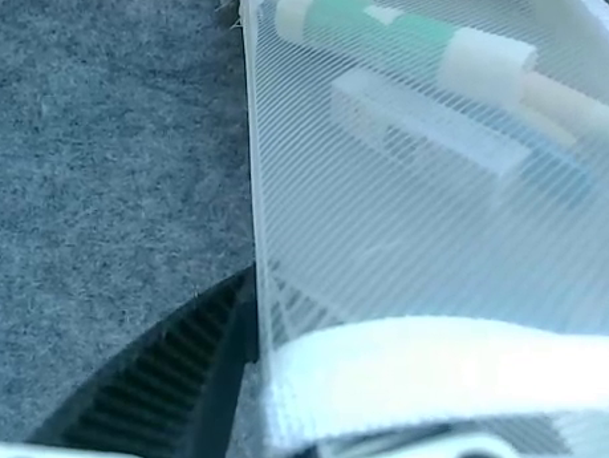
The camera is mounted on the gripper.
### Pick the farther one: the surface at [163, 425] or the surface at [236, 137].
The surface at [236, 137]

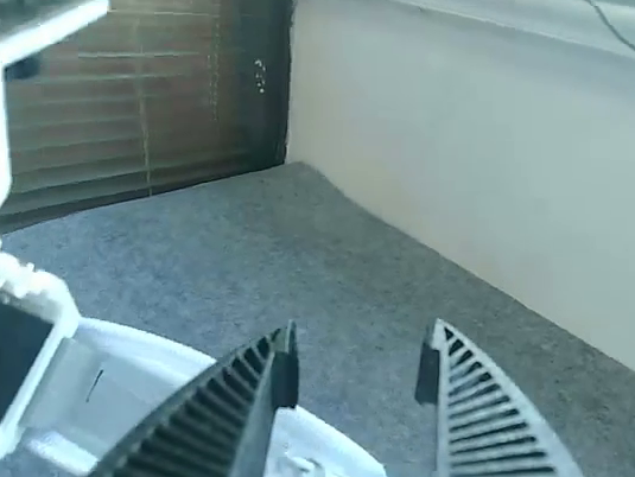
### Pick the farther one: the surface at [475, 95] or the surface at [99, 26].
The surface at [99, 26]

